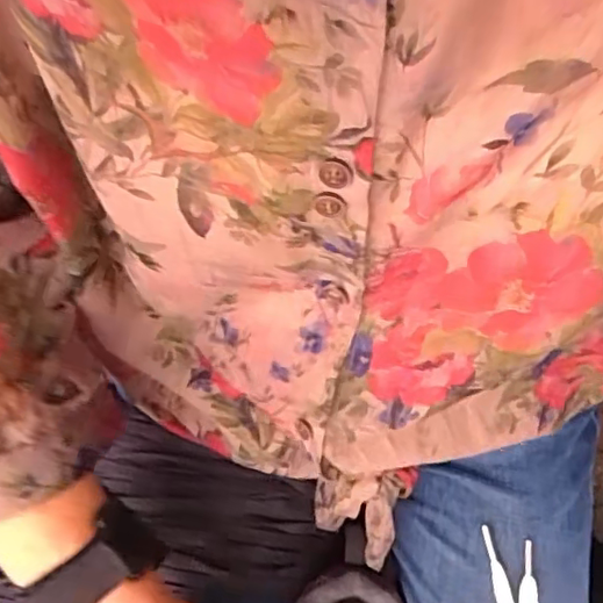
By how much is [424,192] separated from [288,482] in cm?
26.1

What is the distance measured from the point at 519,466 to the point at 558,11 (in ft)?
1.058

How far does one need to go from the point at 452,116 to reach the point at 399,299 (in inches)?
3.77

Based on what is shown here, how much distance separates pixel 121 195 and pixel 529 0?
5.82 inches

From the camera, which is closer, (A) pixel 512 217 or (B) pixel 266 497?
(A) pixel 512 217

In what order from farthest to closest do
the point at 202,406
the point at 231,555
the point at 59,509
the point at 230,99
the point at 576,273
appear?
the point at 231,555 → the point at 202,406 → the point at 59,509 → the point at 576,273 → the point at 230,99

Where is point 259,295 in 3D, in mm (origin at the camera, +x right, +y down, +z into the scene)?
(-19, -3, 316)

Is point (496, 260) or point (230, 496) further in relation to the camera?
point (230, 496)

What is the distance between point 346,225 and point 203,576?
0.254 metres

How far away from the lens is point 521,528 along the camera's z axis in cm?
41.8

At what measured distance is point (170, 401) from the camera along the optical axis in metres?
0.409

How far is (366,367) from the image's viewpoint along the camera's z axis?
0.312 meters

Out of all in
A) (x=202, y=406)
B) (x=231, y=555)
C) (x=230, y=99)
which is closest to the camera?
(x=230, y=99)

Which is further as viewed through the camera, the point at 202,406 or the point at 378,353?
the point at 202,406

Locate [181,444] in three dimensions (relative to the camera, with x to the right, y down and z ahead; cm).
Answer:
(-7.6, 9.1, 44.2)

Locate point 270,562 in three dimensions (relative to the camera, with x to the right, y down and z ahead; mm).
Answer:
(-19, 161, 428)

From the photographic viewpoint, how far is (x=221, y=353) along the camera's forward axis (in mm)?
348

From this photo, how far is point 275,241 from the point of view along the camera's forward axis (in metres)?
0.248

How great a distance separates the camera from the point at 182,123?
8.57 inches

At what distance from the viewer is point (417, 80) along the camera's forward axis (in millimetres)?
194

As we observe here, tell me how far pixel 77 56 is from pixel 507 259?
160 mm

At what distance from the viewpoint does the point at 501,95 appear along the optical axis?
0.645 feet

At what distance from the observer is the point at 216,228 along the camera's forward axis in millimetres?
241
